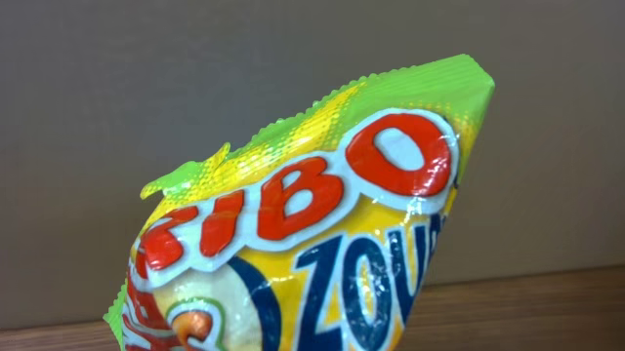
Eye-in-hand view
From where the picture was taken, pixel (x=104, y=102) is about 18 cm away.
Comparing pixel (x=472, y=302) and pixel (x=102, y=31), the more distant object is pixel (x=472, y=302).
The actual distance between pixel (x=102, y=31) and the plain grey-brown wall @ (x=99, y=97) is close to 4 cm.
